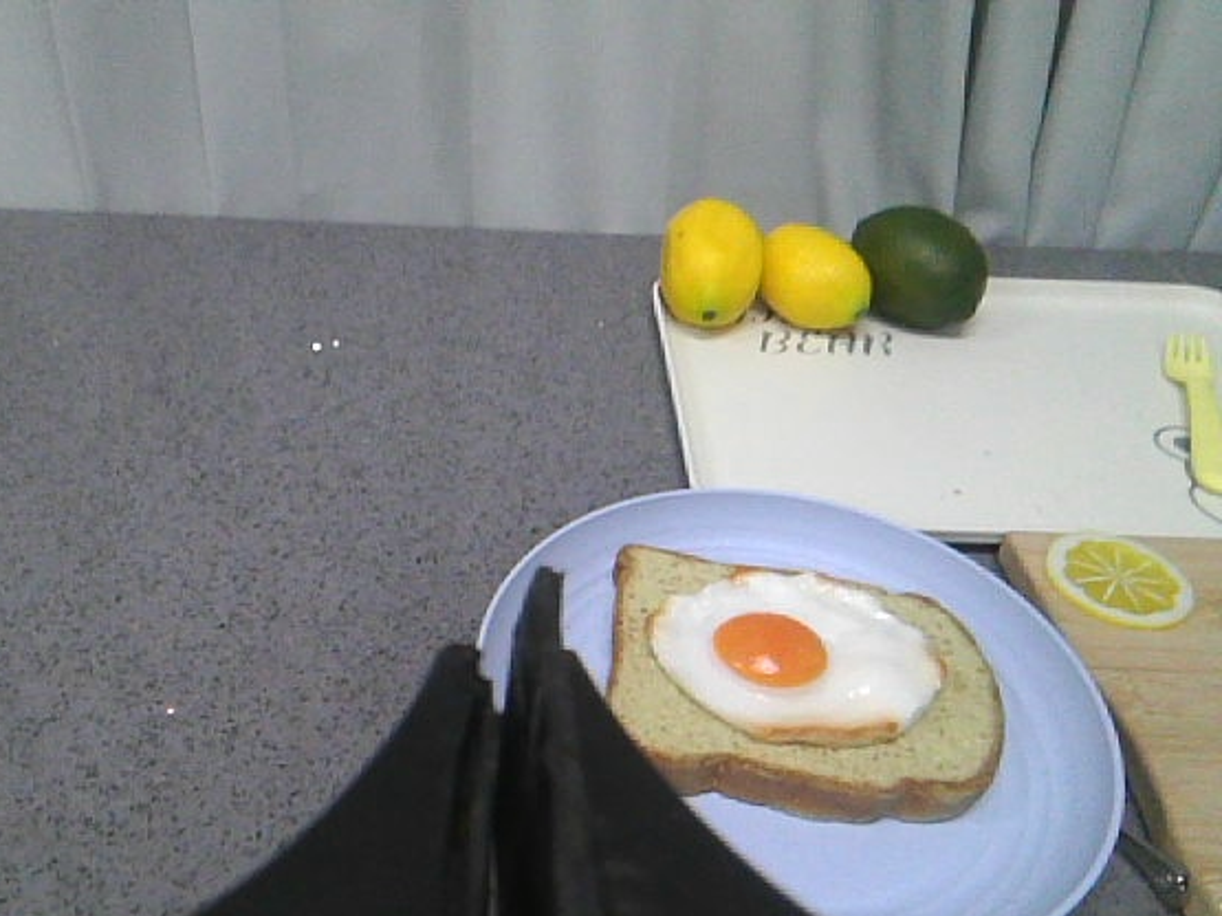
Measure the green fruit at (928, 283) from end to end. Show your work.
Physical span ≈ 7.6 cm
Edges: (907, 205), (940, 326)
Apparent span = √((940 - 907)² + (326 - 205)²) = 125 px
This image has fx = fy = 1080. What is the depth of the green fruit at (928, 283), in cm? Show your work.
Depth = focal length · physical span / apparent span = 1080 · 7.6 / 125 = 65.7 cm
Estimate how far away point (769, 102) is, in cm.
72.9
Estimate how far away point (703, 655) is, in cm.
39.9
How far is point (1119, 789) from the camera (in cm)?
35.9
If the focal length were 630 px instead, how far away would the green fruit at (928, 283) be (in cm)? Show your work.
Depth = focal length · physical span / apparent span = 630 · 7.6 / 125 = 38.3 cm
